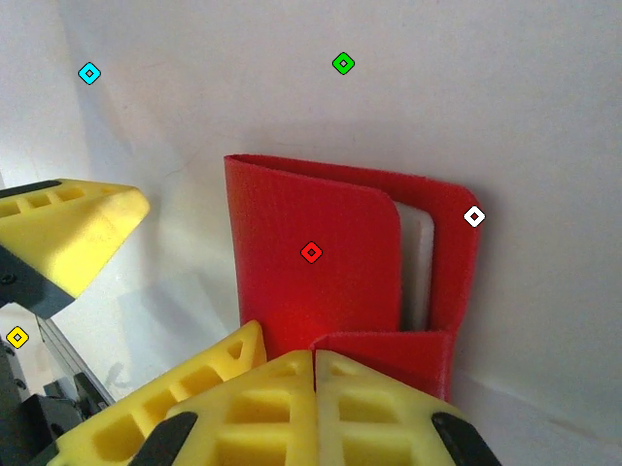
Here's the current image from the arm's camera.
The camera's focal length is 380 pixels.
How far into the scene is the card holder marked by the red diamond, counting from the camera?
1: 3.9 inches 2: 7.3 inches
1
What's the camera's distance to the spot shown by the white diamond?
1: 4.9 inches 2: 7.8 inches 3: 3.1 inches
3
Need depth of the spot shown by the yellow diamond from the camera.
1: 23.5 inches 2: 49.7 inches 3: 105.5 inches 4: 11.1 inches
1
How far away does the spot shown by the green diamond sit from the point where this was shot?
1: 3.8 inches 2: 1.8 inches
1
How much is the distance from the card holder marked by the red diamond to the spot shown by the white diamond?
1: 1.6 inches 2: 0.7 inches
1
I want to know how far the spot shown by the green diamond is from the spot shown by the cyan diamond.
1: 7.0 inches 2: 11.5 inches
1
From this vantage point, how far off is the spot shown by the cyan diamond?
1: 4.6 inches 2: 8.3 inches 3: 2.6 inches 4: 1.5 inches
2
